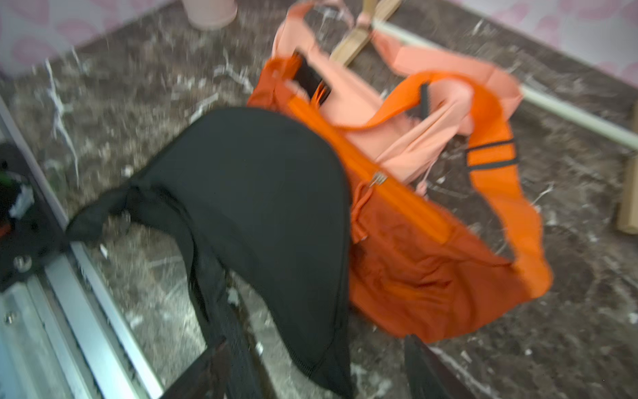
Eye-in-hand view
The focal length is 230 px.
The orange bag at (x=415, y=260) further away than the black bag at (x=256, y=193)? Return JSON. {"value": false}
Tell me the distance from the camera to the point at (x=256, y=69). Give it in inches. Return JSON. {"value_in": 14.7}
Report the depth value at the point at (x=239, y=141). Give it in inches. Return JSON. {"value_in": 9.4}
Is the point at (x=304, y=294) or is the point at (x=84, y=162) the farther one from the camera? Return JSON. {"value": "point at (x=84, y=162)"}
